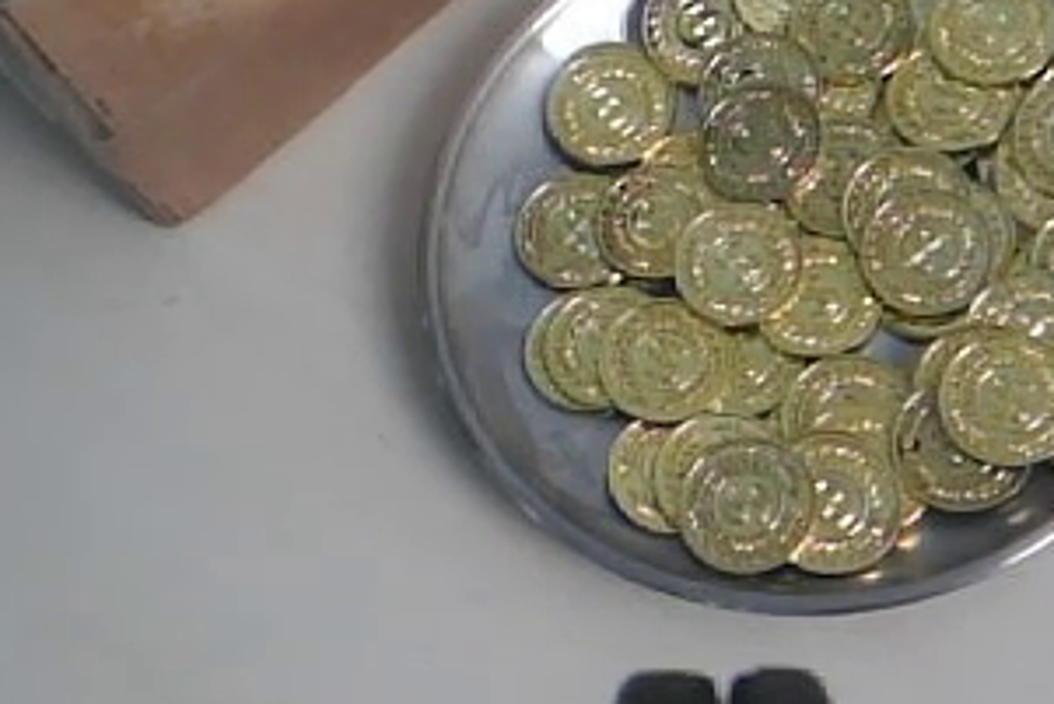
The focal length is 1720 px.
Q: For my lab report, what is the width of the gold coin at (611, 106) in mm? A rough figure will do.
A: 34 millimeters
Q: the depth at the gold coin at (611, 106) in mm? A rough figure will do.
A: 470 millimeters
Q: Camera-to-plate at (541, 450) range in mm? A rough figure will do.
A: 434 millimeters
Q: What is the true 3D distance from the plate at (541, 450) to the gold coin at (611, 106) in mm? A rough figure will do.
A: 99 millimeters
